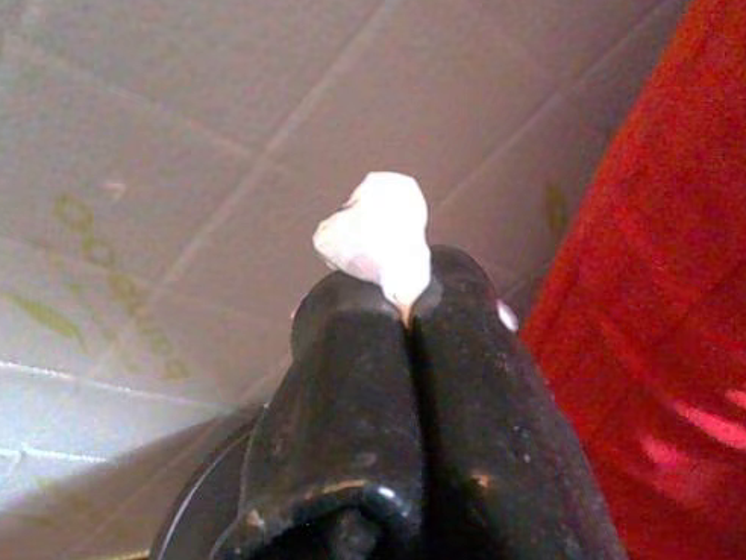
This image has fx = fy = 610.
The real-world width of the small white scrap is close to 0.6 inches.
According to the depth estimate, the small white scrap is 3.0 inches from the camera.
